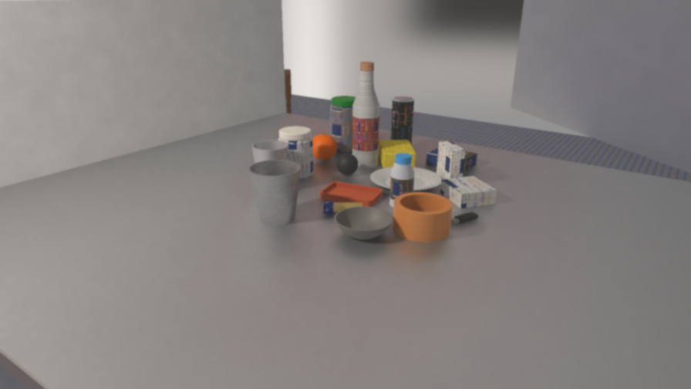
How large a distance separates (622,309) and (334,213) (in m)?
0.470

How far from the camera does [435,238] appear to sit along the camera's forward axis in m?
0.813

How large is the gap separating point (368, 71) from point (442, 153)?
0.781ft

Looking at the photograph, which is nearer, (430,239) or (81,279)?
(81,279)

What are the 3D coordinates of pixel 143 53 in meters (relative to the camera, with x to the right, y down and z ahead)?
(-0.488, -0.339, 1.220)

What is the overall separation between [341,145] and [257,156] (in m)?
0.325

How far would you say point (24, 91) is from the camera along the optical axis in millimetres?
1022

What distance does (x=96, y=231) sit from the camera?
2.745 feet

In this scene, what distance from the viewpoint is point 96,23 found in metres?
1.112

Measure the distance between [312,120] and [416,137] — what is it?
13.97 inches

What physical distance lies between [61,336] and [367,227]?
46.5cm

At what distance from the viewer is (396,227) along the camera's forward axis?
83.6 cm

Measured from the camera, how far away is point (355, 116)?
111.9 cm

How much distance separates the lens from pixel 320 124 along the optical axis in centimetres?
153.5

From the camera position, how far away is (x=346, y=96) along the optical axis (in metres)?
1.257

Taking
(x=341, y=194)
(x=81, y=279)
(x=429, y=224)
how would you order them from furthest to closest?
(x=341, y=194) → (x=429, y=224) → (x=81, y=279)

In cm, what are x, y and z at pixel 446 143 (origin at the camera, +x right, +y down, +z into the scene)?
(20.9, -10.5, 105.2)

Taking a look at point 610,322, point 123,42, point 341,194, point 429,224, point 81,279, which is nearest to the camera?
point 610,322

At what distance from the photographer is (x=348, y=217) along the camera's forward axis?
861 mm

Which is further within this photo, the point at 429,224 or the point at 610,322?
the point at 429,224

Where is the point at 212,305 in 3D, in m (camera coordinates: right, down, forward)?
(-0.169, 0.140, 0.643)

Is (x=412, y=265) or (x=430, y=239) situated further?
(x=430, y=239)

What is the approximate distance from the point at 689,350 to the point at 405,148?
0.700 metres
